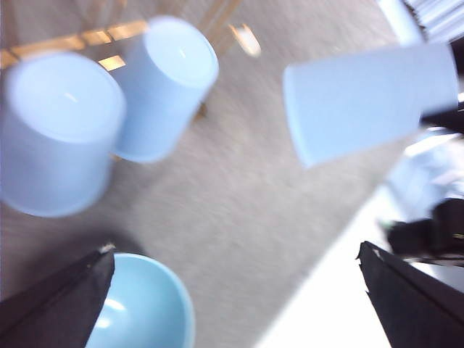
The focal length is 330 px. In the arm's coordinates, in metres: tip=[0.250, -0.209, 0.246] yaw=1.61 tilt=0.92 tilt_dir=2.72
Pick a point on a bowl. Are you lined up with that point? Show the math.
Bowl: at (146, 305)
Going straight down, the gripper lands at: (118, 297)
Gap right in the picture ≈ 0.024 m
Gap up in the picture ≈ -0.006 m
Picture right, in the arm's axes = (cos(yaw), sin(yaw)) = (cos(1.61), sin(1.61)) = (-0.039, 0.999)
Picture up, in the arm's axes = (-sin(yaw), cos(yaw)) = (-0.999, -0.039)
Move = gap right · picture right + gap up · picture up = 0.024 · (-0.039, 0.999) + (-0.006) · (-0.999, -0.039) = (0.005, 0.024) m
Goal = tip + move = (0.250, -0.209) + (0.005, 0.024) = (0.255, -0.185) m
Distance to move = √(0.005² + 0.024²) = 0.025 m
Lined up (within 0.02 m)? 0.025 ≥ 0.02, so no
